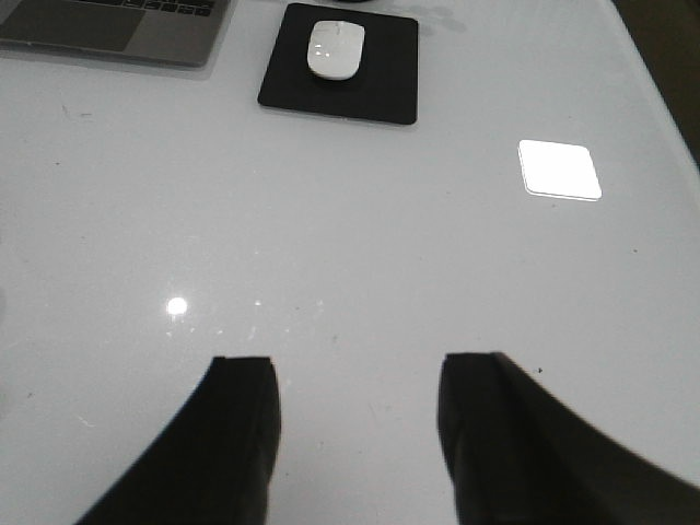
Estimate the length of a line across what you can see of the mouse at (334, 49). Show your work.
True span ≈ 5.6 cm
Edges: (309, 45), (361, 54)
Span in pixels = √((361 − 309)² + (54 − 45)²) = 53 px
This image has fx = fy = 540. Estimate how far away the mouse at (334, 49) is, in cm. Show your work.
Depth = focal length × true span ÷ span in pixels = 540 × 5.6 ÷ 53 = 57.1 cm
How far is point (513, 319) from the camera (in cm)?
41.5
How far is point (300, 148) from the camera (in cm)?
51.1
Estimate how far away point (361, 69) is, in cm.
59.4
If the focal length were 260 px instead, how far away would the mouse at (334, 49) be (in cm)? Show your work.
Depth = focal length × true span ÷ span in pixels = 260 × 5.6 ÷ 53 = 27.5 cm
